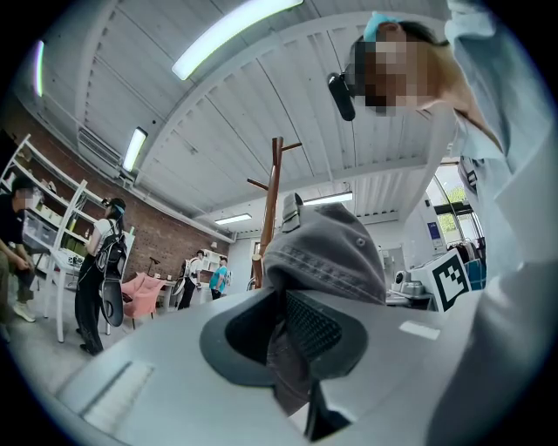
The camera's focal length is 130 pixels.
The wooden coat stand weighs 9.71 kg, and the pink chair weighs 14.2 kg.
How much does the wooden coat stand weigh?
9.71 kg
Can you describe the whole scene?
A dark gripper holds a grey cap above a white table, with a person in a light blue top leaning in from the right. Behind it is a room with a white ribbed ceiling, a brick wall, white shelving, a pink chair and a wooden coat stand. Several other people are standing or sitting in the background.
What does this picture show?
A wide-angle view from a gripper shows a grey cap held over a white table in a bright room with several people.
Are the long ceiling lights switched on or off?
Switched on
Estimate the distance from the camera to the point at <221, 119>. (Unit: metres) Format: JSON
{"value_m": 1.39}
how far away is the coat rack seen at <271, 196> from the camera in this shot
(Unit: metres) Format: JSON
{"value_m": 0.38}
